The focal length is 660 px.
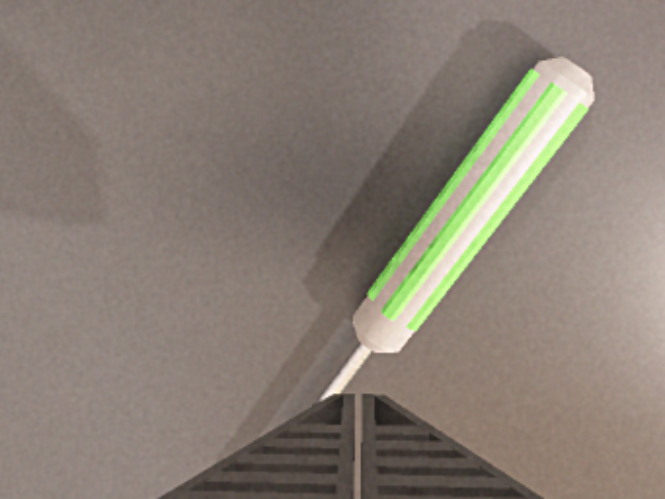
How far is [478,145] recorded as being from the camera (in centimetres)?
13.1

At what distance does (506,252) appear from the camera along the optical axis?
5.84 inches

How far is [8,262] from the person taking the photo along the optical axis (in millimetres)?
150

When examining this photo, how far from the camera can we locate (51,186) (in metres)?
0.144

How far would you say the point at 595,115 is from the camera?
13.6 cm

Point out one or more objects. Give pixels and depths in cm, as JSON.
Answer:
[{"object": "screwdriver", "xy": [469, 209], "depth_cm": 13.0}]

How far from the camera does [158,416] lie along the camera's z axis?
0.166 metres

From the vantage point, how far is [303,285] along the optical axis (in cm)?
15.2

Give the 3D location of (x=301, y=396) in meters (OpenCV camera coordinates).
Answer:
(-0.007, 0.036, 0.163)

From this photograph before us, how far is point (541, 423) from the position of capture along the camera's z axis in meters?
0.166

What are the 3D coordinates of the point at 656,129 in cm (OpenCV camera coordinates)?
(6.8, -2.5, 13.7)
